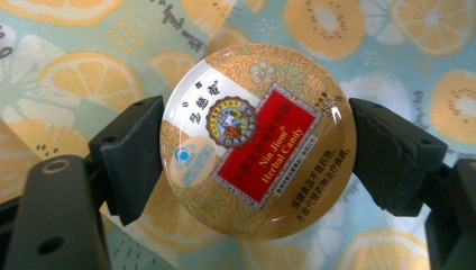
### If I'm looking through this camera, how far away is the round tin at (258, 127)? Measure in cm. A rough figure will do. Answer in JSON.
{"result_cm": 8}

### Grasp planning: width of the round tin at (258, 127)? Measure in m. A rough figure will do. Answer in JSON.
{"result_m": 0.07}

